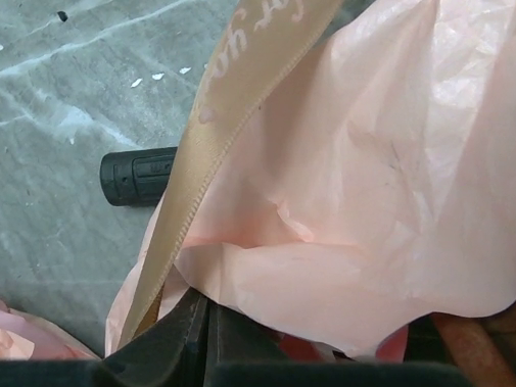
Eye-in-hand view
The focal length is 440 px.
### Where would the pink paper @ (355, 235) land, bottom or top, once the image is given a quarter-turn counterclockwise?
top

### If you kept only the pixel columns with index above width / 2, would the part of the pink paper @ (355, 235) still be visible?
yes

